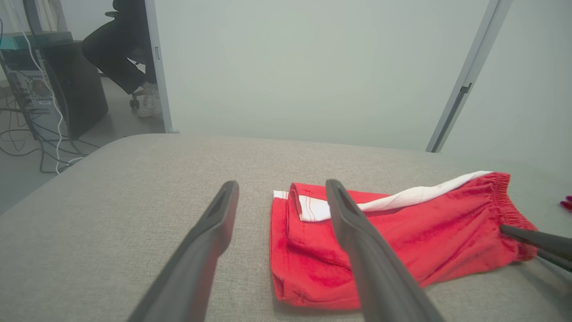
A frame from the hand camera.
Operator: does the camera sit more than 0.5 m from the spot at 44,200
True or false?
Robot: false
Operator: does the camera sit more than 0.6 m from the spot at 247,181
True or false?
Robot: false
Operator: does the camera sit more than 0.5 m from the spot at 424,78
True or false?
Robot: true
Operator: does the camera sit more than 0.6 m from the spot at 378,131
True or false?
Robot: true
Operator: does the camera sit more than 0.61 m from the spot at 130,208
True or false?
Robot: false
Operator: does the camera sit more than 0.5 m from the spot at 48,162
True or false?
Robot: true
